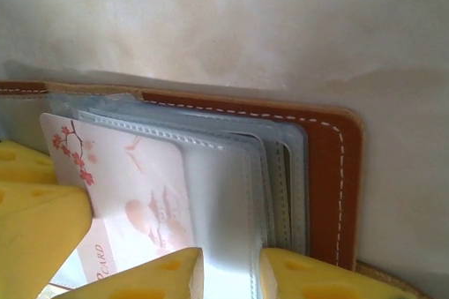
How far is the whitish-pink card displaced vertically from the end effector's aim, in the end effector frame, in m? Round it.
up by 0.02

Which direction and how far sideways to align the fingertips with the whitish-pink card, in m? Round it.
left by 0.03

